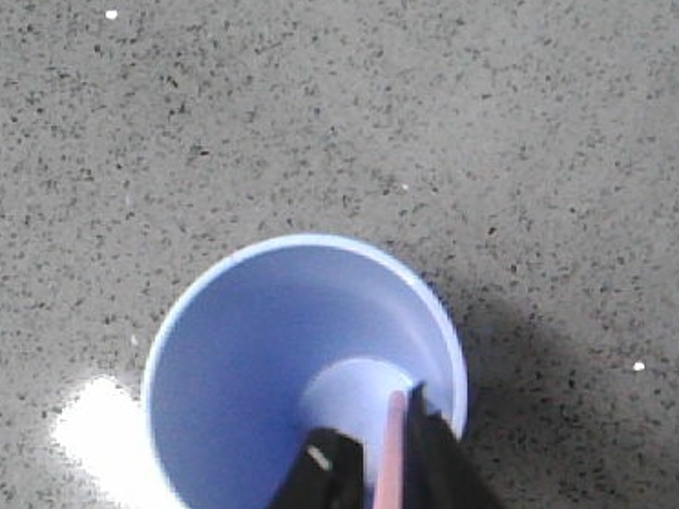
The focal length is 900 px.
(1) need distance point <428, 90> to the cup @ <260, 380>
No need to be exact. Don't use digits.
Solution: One hundred thirty-six millimetres.
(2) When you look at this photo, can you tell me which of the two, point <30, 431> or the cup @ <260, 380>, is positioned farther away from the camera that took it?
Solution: Point <30, 431>.
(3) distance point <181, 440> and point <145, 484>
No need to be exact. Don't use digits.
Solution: One hundred five millimetres.
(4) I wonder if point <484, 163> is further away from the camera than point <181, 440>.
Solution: Yes.
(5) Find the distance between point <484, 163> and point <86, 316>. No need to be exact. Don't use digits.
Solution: One hundred sixty millimetres.
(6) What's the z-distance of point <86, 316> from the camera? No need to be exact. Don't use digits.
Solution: Three hundred forty-two millimetres.
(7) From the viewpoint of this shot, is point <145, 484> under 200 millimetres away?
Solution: No.
